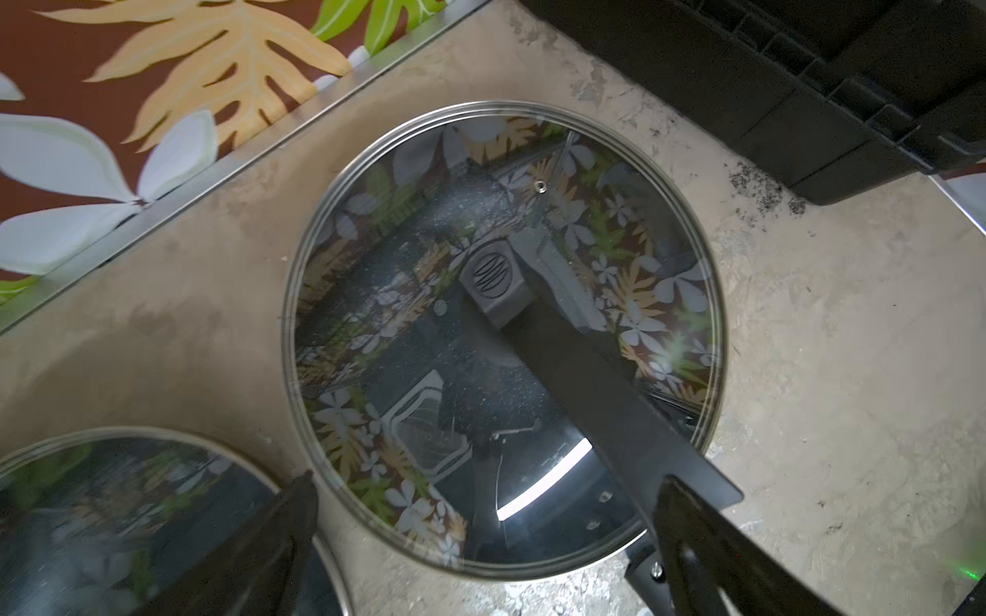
### To point my fingers straight at the lid at <121, 503>, up or down in my image? Reply in plain English.
Should be down.

### What's the approach-axis offset to the lid at <121, 503> from the fingertips? Reply in plain English.
12.2 centimetres along the approach axis.

### For alignment with the lid at <121, 503>, would you move the gripper left or right? Reply in plain English.
left

